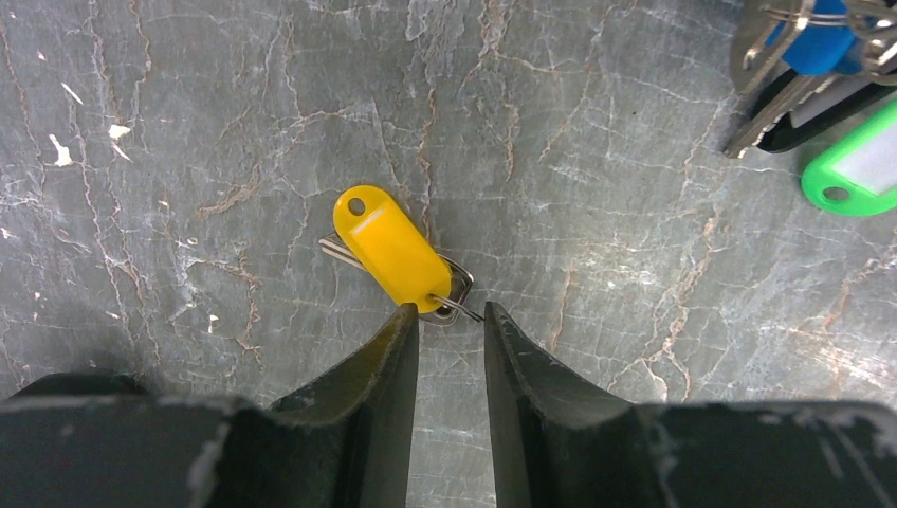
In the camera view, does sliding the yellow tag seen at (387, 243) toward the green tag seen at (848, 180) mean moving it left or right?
Right
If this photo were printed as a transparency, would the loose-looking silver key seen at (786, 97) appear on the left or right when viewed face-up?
Right
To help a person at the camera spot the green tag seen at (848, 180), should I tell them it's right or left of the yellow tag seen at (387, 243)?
Right
